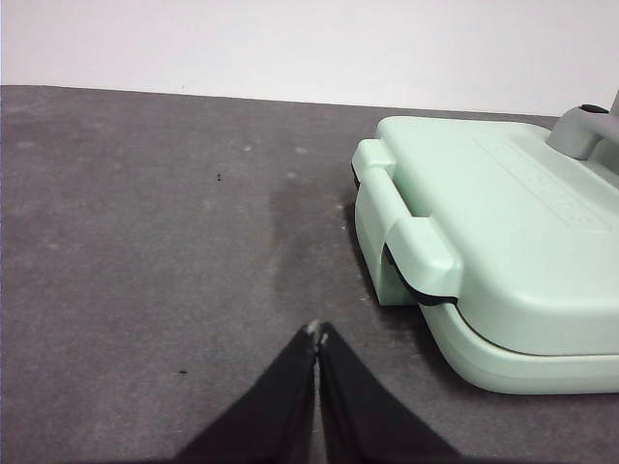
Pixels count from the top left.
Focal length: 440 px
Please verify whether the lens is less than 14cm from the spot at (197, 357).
Nope.
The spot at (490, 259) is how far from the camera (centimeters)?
21.8cm.
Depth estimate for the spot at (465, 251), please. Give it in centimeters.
22.8cm.
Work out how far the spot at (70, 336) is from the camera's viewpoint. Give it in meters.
0.259m.
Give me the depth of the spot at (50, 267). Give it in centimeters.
30.8cm.
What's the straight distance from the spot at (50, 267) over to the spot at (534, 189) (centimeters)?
33.0cm.
